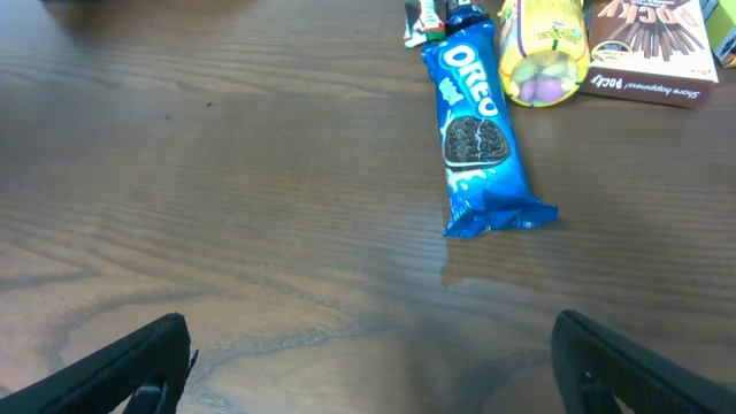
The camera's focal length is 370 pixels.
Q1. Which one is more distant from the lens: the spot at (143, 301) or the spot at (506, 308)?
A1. the spot at (143, 301)

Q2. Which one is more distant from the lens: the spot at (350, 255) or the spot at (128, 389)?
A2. the spot at (350, 255)

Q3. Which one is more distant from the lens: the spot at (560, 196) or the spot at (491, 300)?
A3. the spot at (560, 196)

